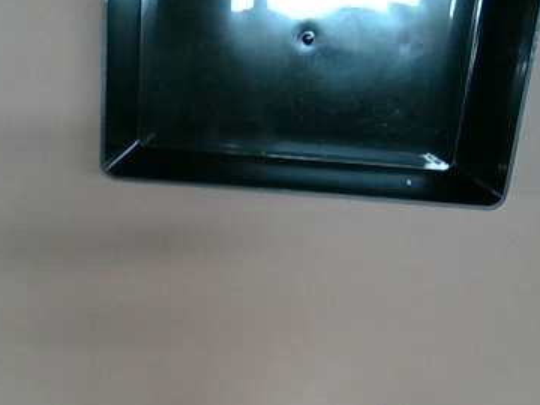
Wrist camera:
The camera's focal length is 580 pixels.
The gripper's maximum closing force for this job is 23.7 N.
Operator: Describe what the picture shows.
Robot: A shiny black rectangular tray with raised sides sits on a plain beige-grey surface, partly cut off at the top of the picture.
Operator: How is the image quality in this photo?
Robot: The photo is somewhat soft and grainy, with bright glare at the top.
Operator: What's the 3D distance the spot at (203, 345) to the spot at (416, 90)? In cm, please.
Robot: 33.1 cm
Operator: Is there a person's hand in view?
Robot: No, no hand is in view.
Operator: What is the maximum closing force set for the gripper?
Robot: 23.7 N
